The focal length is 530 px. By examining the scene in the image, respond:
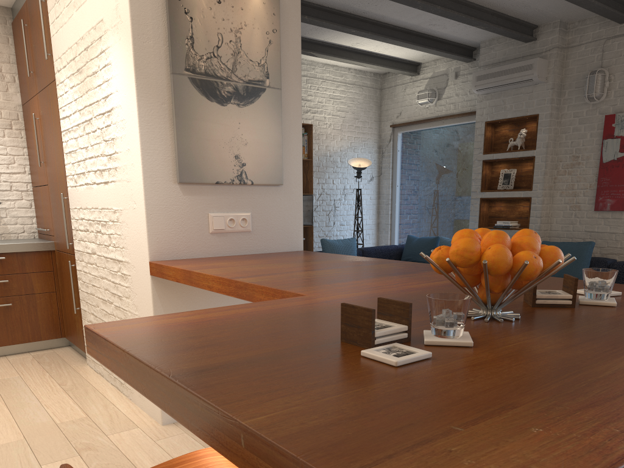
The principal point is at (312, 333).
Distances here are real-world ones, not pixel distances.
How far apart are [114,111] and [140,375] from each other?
233 cm

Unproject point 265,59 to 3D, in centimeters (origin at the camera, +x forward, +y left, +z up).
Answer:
(292, 26, 150)

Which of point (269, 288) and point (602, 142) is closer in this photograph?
point (269, 288)

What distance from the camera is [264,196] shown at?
10.2 feet

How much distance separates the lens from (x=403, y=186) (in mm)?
7848

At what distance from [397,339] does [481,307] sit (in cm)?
37

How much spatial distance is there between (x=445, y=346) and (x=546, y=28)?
5984 millimetres

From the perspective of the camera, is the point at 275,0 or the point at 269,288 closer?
the point at 269,288

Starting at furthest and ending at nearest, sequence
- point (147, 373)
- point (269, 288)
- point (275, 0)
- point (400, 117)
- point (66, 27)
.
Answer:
point (400, 117) > point (66, 27) > point (275, 0) > point (269, 288) > point (147, 373)

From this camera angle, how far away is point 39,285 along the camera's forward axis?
4405mm

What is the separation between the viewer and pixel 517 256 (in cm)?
120

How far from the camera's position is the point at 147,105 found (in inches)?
103

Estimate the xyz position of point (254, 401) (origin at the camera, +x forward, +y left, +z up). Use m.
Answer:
(0.78, 0.08, -0.10)

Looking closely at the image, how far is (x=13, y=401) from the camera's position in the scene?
3.36m

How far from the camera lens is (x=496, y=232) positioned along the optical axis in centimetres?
123

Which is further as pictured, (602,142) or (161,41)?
(602,142)

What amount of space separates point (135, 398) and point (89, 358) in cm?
99

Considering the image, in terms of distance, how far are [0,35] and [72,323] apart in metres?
2.49

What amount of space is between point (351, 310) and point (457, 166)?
6.61 m

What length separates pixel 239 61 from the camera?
283 centimetres

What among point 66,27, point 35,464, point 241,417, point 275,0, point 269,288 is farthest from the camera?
point 66,27

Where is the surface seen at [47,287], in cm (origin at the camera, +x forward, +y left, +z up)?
(444, 221, 38)

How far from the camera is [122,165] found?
2853 millimetres
